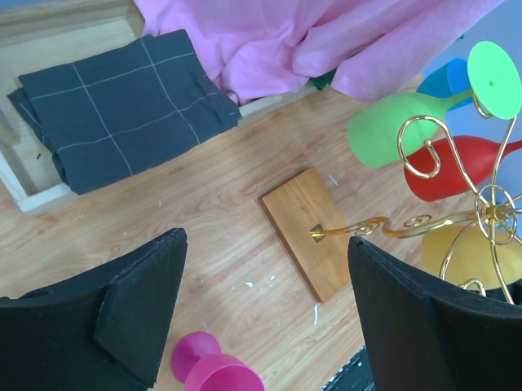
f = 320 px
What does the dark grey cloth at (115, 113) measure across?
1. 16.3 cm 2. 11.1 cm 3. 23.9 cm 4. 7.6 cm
3. 23.9 cm
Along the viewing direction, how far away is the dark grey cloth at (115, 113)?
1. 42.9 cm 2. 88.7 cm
1. 42.9 cm
